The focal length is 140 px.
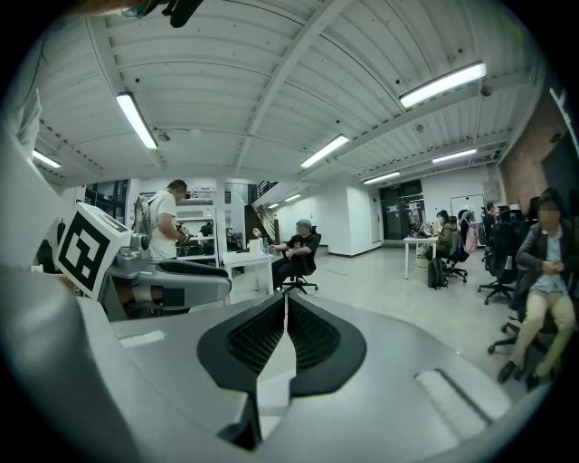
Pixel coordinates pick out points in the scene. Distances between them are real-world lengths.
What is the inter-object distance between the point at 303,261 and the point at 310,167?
114.06 inches

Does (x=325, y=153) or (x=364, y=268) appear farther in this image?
(x=364, y=268)

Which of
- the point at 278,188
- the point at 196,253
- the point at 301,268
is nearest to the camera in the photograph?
the point at 301,268

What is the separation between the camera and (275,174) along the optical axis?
12.984 feet

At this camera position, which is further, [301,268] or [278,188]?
[278,188]

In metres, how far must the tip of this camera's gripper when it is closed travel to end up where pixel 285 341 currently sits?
1.525

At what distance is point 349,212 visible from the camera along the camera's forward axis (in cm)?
413.0

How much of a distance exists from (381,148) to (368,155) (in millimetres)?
389

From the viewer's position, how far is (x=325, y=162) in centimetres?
291.8

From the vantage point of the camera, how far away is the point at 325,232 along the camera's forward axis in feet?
16.461

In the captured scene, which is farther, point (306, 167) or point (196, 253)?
point (306, 167)

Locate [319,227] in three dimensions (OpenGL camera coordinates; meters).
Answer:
(1.226, 0.038, -5.228)

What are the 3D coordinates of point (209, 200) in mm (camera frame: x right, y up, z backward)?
(-1750, 627, -2790)

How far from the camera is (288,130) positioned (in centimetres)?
218.7

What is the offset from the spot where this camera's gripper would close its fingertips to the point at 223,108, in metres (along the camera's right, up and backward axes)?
(-0.924, 1.765, -1.381)

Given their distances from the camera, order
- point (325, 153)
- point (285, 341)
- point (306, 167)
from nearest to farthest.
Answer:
point (285, 341) < point (325, 153) < point (306, 167)

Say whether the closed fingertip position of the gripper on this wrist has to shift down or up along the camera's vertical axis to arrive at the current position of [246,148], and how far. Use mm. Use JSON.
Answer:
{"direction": "up", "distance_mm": 1570}

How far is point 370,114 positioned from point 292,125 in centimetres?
132.4

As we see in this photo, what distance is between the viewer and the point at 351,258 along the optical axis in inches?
158.03

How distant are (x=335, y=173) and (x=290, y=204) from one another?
286.7 centimetres

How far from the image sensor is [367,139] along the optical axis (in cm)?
214.3

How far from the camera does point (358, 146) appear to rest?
7.720 ft

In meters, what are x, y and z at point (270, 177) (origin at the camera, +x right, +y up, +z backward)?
(-0.504, 1.498, -3.899)

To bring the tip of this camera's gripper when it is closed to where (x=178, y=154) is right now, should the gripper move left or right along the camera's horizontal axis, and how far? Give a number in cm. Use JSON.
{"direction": "left", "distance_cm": 238.8}

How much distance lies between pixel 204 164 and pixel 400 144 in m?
4.766

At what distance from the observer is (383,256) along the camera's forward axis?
3.710 meters

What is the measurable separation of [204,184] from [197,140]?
3850 millimetres
